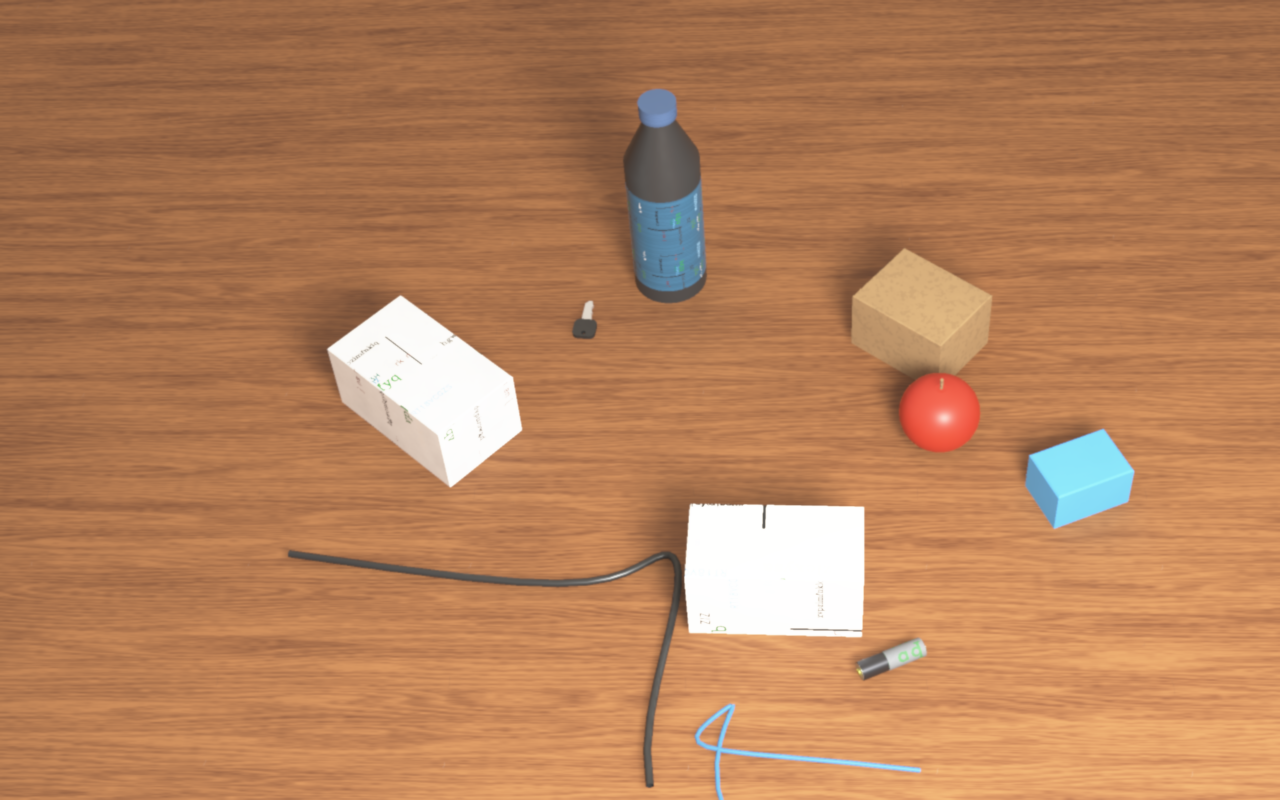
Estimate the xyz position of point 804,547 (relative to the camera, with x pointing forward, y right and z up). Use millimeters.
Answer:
(1385, 116, -104)

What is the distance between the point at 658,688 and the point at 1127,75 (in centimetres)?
77.3

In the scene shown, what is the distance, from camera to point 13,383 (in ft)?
5.368

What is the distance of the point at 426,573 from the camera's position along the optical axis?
1474 millimetres

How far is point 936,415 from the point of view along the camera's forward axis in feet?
4.862

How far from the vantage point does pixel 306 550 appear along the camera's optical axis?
4.929 ft

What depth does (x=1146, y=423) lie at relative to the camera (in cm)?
152.7

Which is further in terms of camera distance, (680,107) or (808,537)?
(680,107)

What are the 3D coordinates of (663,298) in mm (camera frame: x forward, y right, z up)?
(1641, 20, 85)

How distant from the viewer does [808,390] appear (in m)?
1.572

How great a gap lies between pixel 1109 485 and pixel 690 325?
375 mm

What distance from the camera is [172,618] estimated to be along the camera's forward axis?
1.469 m

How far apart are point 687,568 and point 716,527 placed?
41 millimetres

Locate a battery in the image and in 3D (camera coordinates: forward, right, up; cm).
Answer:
(891, 659), at (138.8, 17.8, -18.4)

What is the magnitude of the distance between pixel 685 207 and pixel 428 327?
226 millimetres

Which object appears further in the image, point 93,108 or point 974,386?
point 93,108

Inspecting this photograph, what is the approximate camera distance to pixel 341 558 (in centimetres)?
148.8

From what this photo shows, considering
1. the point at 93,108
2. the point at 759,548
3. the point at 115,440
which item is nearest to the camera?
the point at 759,548
